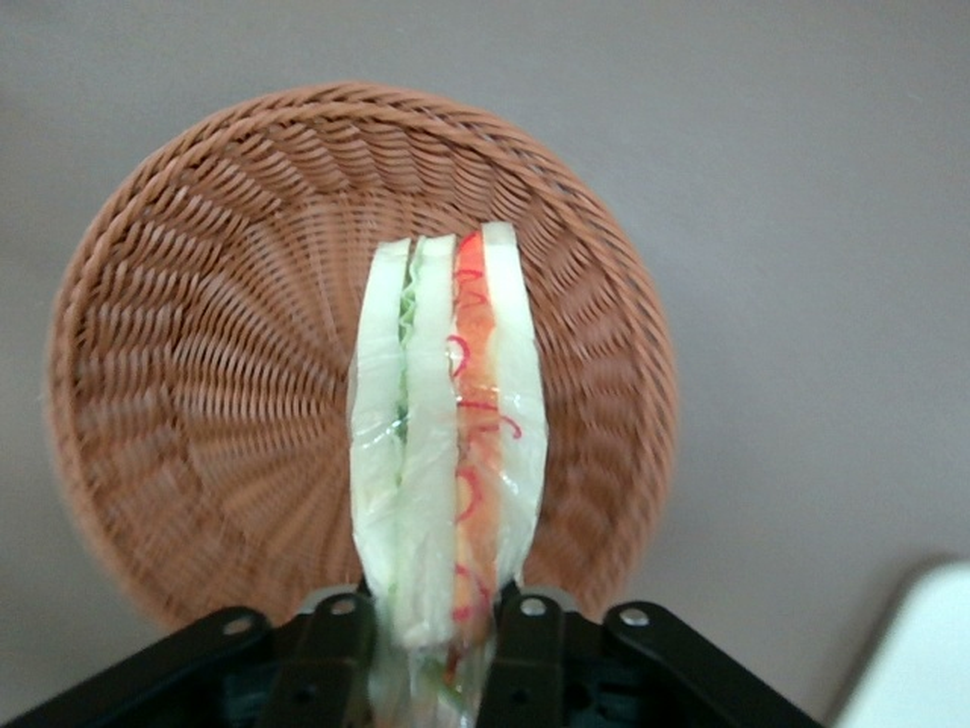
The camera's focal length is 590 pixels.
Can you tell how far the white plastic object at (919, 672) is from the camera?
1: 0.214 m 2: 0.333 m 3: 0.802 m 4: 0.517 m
2
